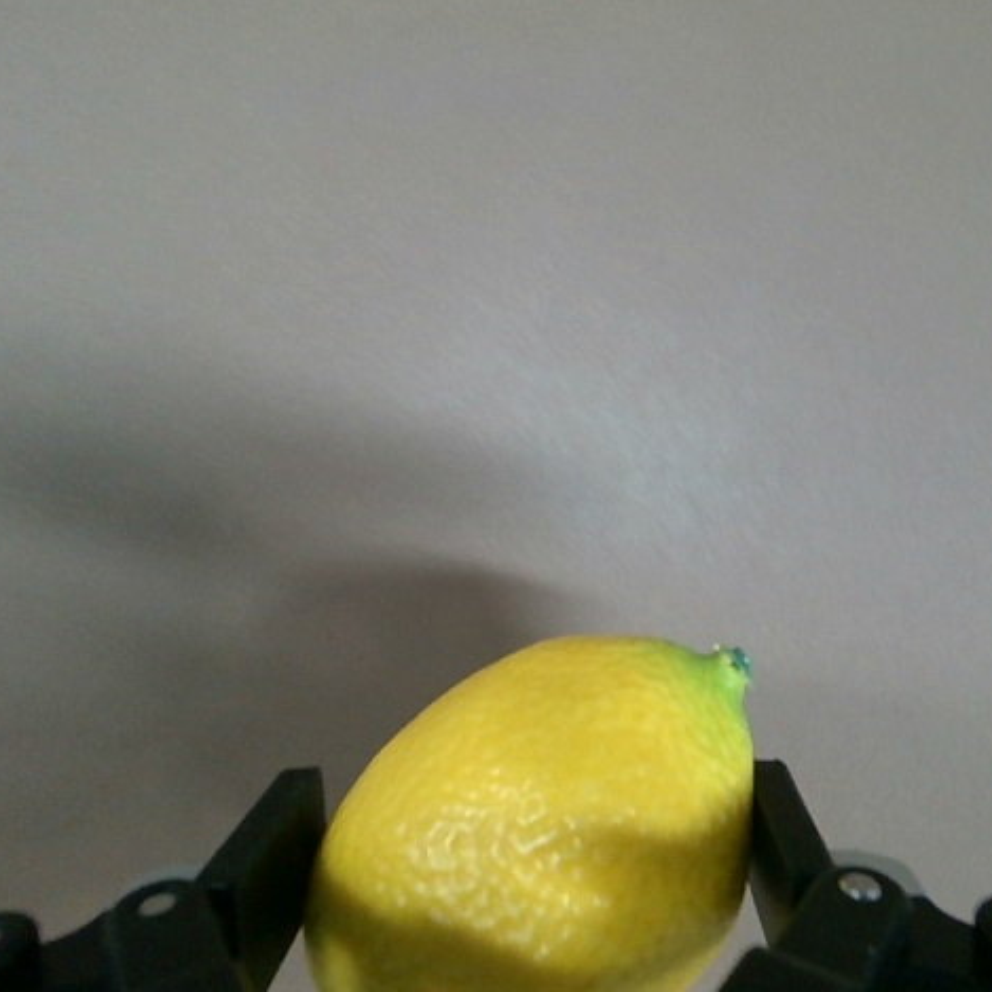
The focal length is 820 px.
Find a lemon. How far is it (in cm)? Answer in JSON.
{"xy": [544, 838], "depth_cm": 11.7}
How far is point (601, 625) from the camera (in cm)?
21.7
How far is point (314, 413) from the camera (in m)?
0.202
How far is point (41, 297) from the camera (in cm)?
19.2
